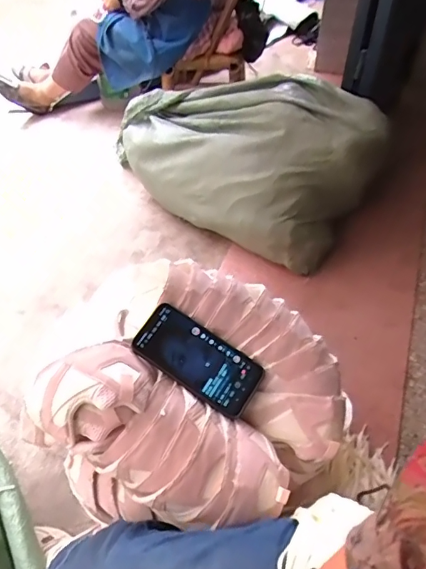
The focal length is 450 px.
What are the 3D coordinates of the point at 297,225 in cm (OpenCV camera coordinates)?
(20.9, -14.6, 111.4)

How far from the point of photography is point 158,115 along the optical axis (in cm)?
131.3

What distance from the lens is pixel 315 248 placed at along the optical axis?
3.856ft

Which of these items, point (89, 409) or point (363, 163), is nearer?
point (89, 409)

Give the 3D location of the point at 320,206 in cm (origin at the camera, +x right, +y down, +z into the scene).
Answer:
(28.6, -20.8, 119.7)

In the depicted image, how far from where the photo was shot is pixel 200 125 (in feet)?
4.132

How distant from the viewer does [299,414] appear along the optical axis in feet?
1.908

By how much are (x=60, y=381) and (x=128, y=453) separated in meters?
0.114

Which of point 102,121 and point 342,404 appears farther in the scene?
point 102,121

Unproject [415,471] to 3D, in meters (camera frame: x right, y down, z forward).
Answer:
(0.141, 0.130, 0.313)

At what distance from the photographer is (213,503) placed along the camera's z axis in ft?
1.649

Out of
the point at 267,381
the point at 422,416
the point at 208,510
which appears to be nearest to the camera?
the point at 208,510

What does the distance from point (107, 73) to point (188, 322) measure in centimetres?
142.3

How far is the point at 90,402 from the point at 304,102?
917 millimetres

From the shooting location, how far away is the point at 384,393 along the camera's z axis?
99.6cm

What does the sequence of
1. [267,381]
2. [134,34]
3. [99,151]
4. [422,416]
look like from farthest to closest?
[99,151] → [134,34] → [422,416] → [267,381]

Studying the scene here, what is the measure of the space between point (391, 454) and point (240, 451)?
511 mm

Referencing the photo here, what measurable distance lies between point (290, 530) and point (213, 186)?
0.875 metres

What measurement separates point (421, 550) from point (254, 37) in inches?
67.72

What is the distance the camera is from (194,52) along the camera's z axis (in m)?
1.539

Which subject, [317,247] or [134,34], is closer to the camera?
[317,247]

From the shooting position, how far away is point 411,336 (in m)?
1.087

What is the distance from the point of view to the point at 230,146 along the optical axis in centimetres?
106.9
